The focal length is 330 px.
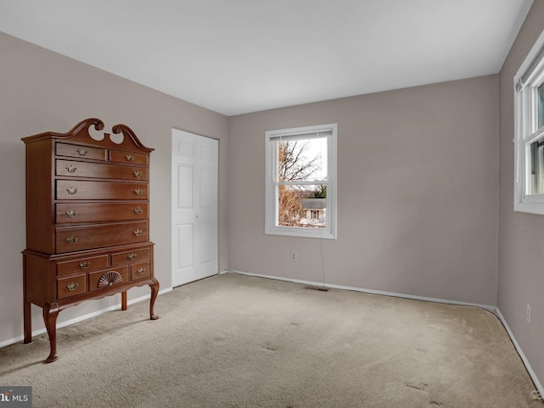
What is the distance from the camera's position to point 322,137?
14.5 feet

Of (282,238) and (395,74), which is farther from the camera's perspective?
(282,238)

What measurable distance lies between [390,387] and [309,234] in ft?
8.49

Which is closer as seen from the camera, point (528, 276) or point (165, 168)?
point (528, 276)

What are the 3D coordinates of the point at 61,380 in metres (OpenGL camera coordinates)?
(-1.34, -1.12, -2.11)

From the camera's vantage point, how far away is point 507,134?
9.95 ft

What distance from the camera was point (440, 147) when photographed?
368 centimetres

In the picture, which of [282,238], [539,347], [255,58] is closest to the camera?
[539,347]

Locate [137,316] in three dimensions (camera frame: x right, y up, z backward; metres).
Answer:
(-1.31, -1.10, -3.24)

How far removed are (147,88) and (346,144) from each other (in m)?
2.48

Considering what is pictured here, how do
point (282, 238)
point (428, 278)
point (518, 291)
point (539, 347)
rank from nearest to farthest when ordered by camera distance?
point (539, 347) < point (518, 291) < point (428, 278) < point (282, 238)

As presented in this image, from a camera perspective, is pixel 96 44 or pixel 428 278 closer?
pixel 96 44

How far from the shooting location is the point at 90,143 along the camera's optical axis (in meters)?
2.69

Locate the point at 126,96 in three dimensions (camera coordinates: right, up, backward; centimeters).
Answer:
(-157, 116, -358)

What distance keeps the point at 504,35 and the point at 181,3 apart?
251cm

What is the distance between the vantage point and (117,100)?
3483mm

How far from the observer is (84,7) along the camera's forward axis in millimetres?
2272

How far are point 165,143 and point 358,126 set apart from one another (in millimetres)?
2397

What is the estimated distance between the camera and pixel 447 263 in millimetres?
3654

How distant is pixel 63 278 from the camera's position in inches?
96.6

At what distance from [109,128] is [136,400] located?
2576 mm

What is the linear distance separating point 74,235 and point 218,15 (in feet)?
6.46

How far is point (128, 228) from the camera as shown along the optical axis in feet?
9.70
